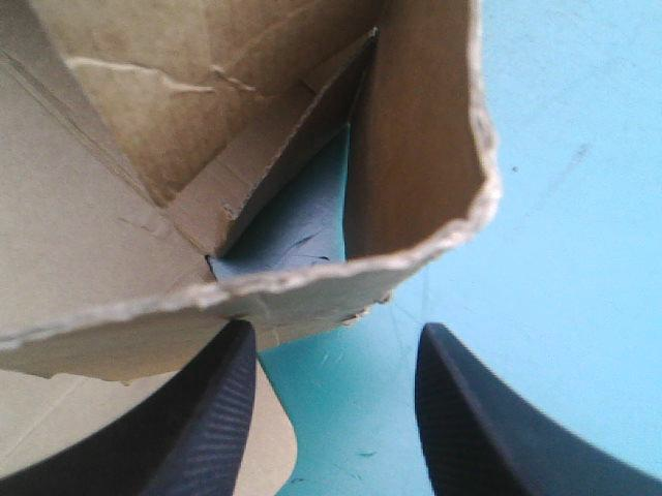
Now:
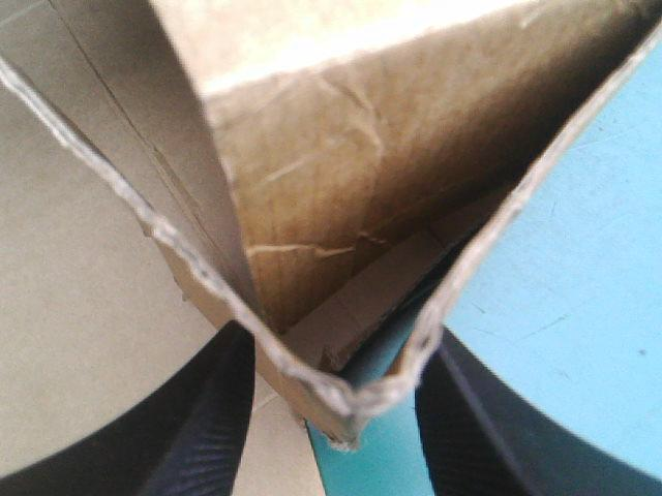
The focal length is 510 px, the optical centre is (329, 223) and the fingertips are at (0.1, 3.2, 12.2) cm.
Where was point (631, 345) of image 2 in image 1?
[506, 166]
